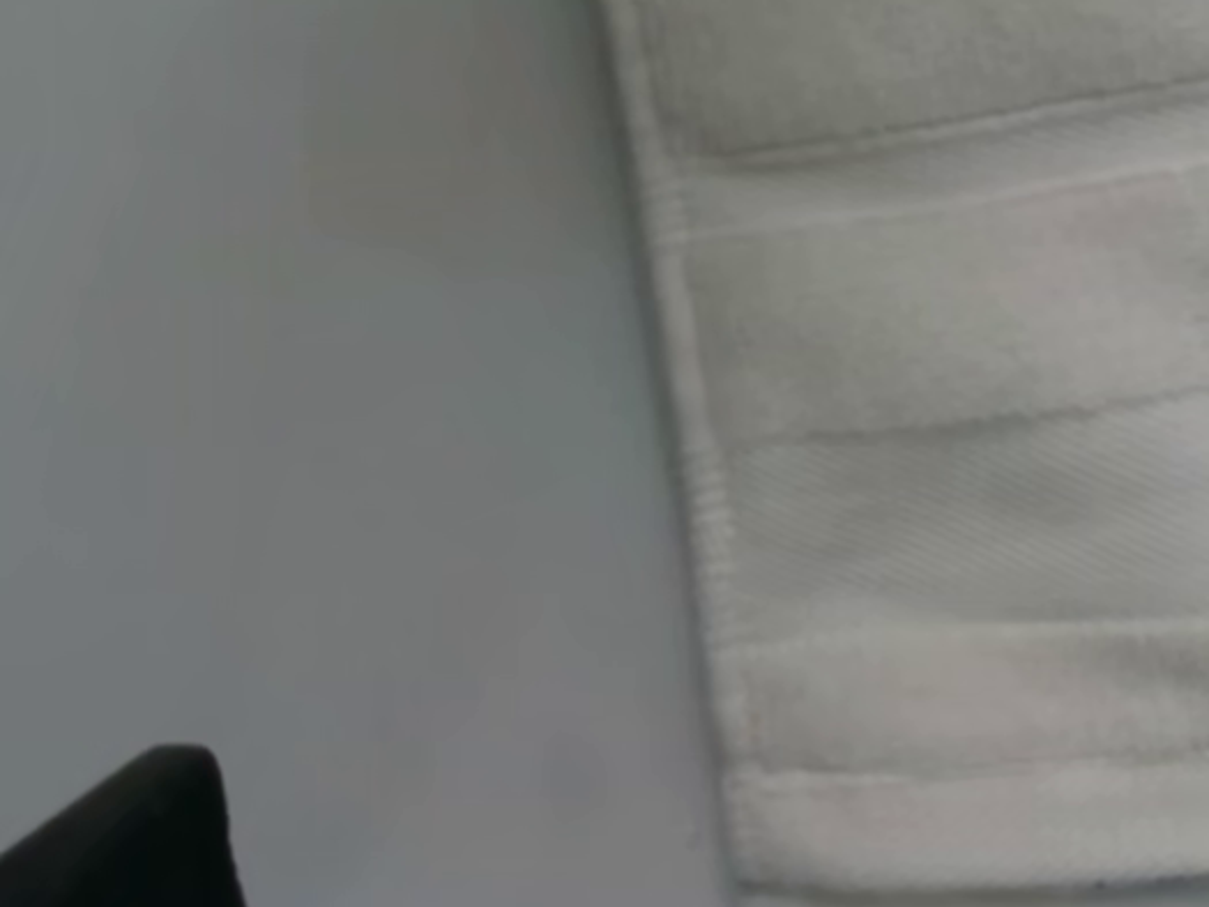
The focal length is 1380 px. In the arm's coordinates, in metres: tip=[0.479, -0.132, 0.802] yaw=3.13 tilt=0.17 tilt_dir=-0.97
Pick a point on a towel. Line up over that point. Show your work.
Towel: pixel (1055, 169)
Where the gripper would land: (819, 503)
Offset right in the picture ≈ 0.030 m
Offset up in the picture ≈ 0.045 m
Picture right, in the arm's axes = (cos(yaw), sin(yaw)) = (cos(3.13), sin(3.13)) = (-1.000, 0.012)
Picture up, in the arm's axes = (-sin(yaw), cos(yaw)) = (-0.012, -1.000)
Move = offset right × picture right + offset up × picture up = 0.030 × (-1.000, 0.012) + 0.045 × (-0.012, -1.000) = (-0.031, -0.045) m
Target = tip + move = (0.479, -0.132) + (-0.031, -0.045) = (0.448, -0.177) m
Length of the move = √((-0.031)² + (-0.045)²) = 0.055 m
Lined up to begin with (within 0.02 m)? 0.055 ≥ 0.02, so no
